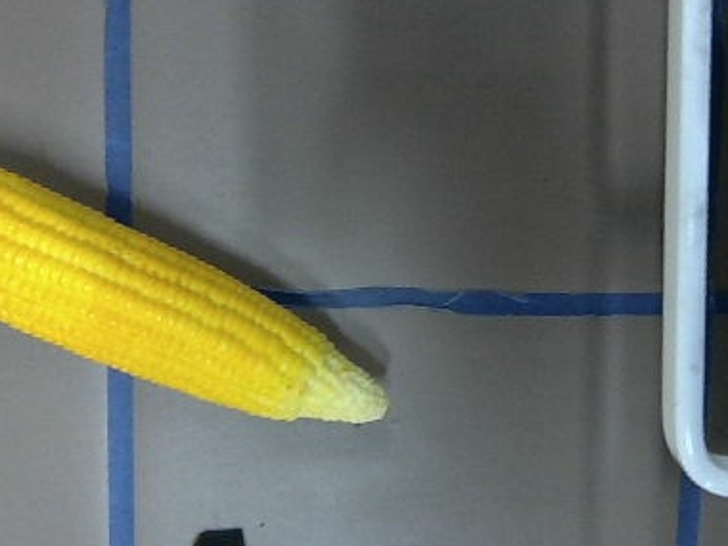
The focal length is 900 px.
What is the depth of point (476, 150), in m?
0.38
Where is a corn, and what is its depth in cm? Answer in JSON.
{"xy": [8, 250], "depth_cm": 31.6}
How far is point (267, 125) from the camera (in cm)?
36.6
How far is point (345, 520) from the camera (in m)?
0.40
